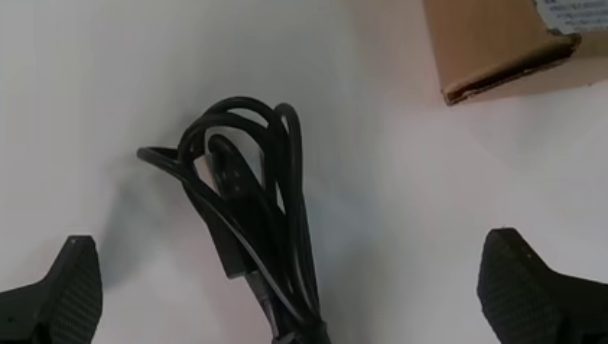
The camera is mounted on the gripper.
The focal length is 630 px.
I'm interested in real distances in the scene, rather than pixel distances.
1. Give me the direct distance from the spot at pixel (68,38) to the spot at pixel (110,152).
3.1cm.
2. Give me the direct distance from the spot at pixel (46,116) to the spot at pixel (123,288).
4.7cm.
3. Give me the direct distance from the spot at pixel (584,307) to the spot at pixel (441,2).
10.7cm.
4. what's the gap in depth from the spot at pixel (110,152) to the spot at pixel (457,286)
3.6cm.
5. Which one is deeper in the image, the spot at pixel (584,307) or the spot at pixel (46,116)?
The spot at pixel (46,116).
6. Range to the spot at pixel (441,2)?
19.4cm.
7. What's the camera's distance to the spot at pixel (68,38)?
15.8cm.
